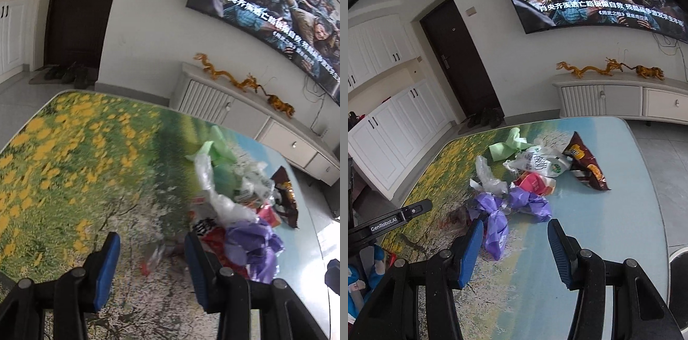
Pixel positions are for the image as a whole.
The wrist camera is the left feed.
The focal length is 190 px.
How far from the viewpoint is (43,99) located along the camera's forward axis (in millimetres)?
1109

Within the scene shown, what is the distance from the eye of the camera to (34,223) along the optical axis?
14.9cm

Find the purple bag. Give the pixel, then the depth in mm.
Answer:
(252, 244), 154 mm

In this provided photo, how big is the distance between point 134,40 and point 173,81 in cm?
42.0

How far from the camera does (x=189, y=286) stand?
15.9 cm

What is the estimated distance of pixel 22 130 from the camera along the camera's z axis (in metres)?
0.229

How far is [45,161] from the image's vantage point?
0.674 ft

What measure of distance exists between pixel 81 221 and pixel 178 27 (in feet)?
4.243

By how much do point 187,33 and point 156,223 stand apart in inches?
49.74

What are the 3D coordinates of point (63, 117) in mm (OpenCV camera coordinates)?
(-180, -95, 277)

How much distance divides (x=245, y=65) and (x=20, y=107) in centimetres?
164.3

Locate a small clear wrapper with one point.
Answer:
(155, 256)

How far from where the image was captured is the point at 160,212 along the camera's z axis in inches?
8.25

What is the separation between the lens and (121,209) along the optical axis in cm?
19.6

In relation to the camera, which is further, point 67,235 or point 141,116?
point 141,116

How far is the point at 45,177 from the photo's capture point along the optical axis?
19.0cm

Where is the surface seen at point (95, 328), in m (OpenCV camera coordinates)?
(-0.060, 0.131, 0.104)

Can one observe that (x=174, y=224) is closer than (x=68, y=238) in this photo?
No

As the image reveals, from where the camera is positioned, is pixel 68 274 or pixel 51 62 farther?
pixel 51 62
